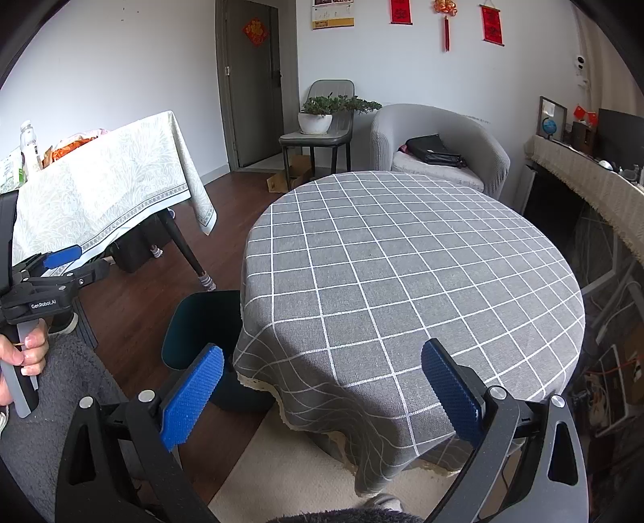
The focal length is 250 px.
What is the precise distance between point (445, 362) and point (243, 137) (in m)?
2.754

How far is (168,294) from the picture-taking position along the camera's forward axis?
0.965 metres

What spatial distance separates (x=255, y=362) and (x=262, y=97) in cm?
287.7

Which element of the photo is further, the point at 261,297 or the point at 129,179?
the point at 129,179

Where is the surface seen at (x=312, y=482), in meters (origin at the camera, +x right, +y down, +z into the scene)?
(-0.023, 0.515, 0.440)

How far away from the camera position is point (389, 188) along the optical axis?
16.51 inches

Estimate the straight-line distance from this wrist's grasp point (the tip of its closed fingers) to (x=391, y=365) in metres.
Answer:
0.068

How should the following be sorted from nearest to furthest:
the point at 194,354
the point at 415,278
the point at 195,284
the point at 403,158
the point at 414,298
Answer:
the point at 414,298 → the point at 415,278 → the point at 194,354 → the point at 195,284 → the point at 403,158

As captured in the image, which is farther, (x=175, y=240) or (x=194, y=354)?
(x=175, y=240)

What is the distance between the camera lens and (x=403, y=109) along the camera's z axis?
123.9 centimetres

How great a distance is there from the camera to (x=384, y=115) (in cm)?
109.8

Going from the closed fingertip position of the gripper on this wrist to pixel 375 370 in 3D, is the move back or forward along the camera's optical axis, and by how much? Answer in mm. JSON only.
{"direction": "forward", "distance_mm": 32}

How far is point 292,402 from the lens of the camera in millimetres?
232

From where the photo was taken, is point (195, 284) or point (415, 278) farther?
point (195, 284)

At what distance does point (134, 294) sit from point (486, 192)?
1.797m

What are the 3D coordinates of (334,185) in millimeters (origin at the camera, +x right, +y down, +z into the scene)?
(24, -152, 422)

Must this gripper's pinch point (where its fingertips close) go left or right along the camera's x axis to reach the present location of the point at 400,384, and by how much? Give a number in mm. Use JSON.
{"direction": "right", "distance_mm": 53}

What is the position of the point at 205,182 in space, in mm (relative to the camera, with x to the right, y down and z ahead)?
(-1116, -858, 2097)

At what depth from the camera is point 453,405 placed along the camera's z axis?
7.2cm

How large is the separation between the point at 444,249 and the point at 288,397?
0.803 ft

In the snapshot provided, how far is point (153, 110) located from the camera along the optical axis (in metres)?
1.295

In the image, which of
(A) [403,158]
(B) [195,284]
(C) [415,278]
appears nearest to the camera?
(C) [415,278]

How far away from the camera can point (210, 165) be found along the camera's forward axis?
6.845 ft

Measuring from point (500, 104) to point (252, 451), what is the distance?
2.128 metres

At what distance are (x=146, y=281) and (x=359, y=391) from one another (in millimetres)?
1279

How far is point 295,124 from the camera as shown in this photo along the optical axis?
2637 mm

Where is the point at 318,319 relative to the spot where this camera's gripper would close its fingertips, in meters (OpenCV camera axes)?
(-0.004, 0.003, 0.070)
